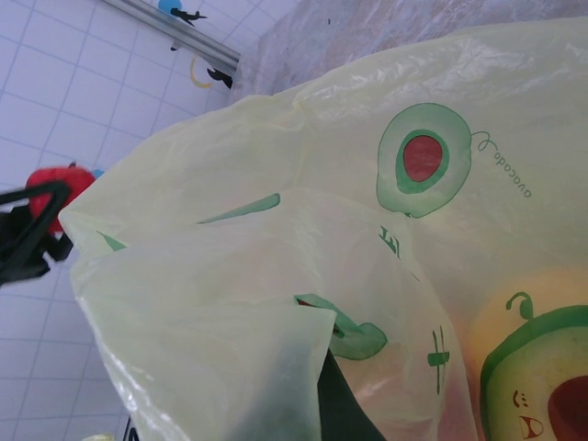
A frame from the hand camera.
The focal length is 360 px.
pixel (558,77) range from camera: 19.0 cm.
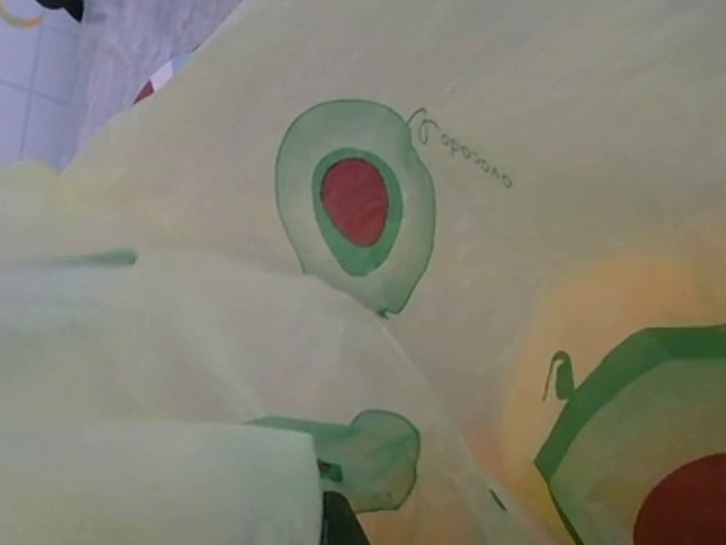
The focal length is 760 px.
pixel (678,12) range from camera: 18.4 cm.
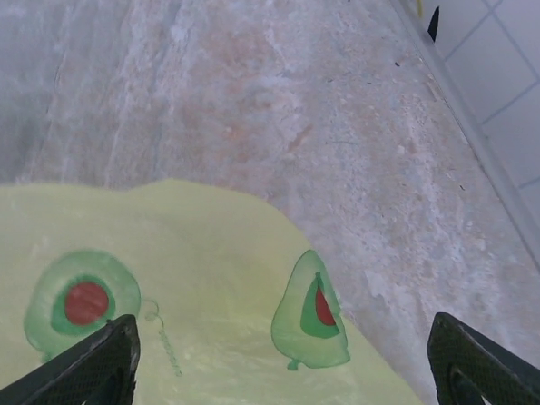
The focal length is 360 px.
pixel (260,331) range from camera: 20.9 cm.
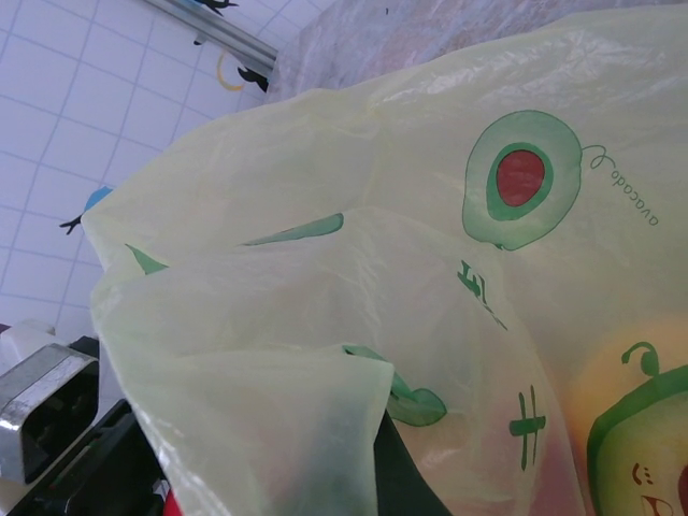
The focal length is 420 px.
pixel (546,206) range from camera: 22.7 cm.
